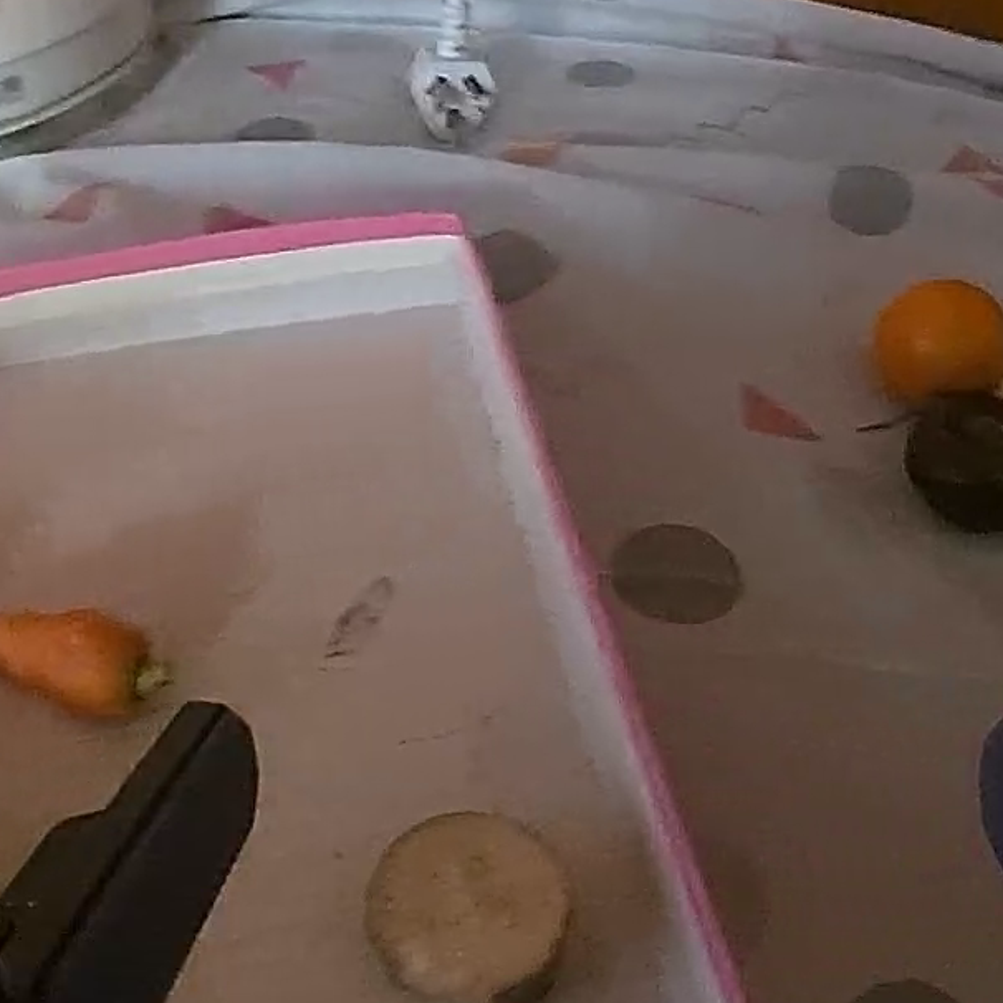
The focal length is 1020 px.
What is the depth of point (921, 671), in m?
0.22
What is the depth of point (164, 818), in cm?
8.5
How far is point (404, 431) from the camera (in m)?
0.25
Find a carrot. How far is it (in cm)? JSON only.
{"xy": [76, 659], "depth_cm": 17.4}
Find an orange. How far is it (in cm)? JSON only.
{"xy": [940, 338], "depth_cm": 27.1}
